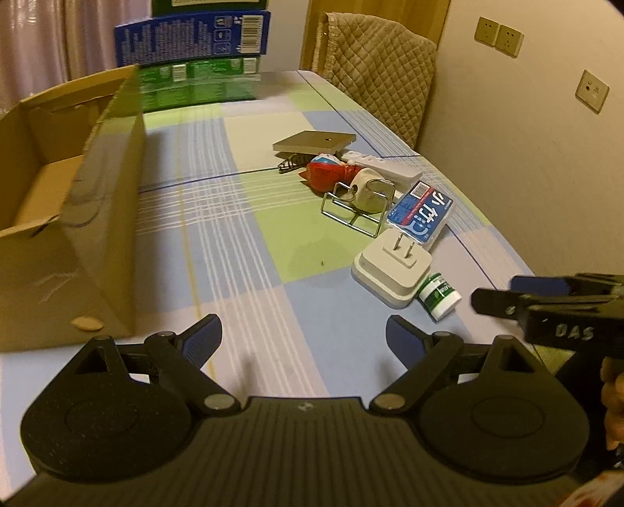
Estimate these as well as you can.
**Question:** Quick one: depth of pixel (x=162, y=163)? Use a full sentence.
**Answer:** Seen from the camera, pixel (x=162, y=163) lies at a depth of 13.9 in.

**Question:** How much distance separates the camera from the checked tablecloth at (x=241, y=218)? Use a full sentence.
**Answer:** The camera sees the checked tablecloth at (x=241, y=218) at a depth of 11.9 in.

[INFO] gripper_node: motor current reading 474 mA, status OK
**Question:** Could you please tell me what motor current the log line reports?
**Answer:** The log line reports a motor current of 474 mA.

**Question:** nearer the camera? the flat tan board at (x=314, y=142) or the open cardboard box at (x=70, y=203)
Use a full sentence.
**Answer:** Out of the flat tan board at (x=314, y=142) and the open cardboard box at (x=70, y=203), closest to the camera is the open cardboard box.

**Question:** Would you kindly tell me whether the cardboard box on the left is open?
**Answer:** Yes, the cardboard box on the left is open.

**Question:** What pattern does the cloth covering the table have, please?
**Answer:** A plaid check pattern

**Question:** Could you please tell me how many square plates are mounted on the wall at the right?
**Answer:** There are three square plates on the wall.

